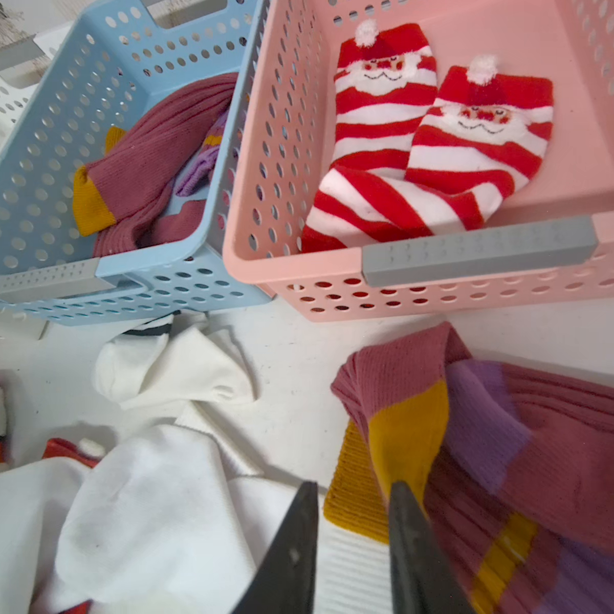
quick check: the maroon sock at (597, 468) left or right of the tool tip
right
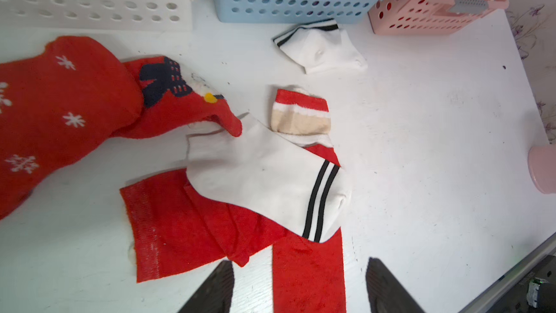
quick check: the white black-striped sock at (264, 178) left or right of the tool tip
left
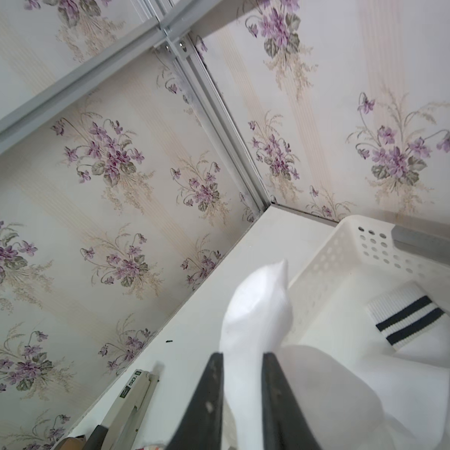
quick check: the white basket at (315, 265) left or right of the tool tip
right
